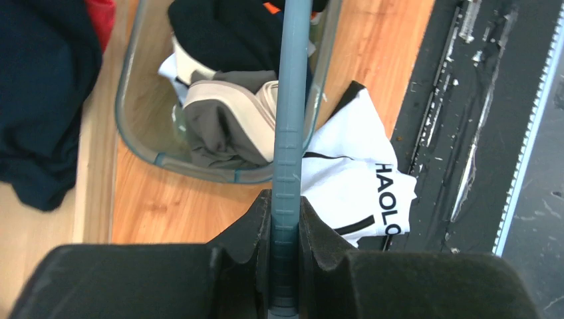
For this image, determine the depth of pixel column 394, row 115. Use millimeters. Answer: 385
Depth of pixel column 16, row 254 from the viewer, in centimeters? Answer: 43.9
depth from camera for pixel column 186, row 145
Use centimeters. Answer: 41.8
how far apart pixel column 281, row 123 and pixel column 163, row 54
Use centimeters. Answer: 36.6
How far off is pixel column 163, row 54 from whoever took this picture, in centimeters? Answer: 40.9
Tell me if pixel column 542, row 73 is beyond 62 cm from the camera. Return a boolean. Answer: False
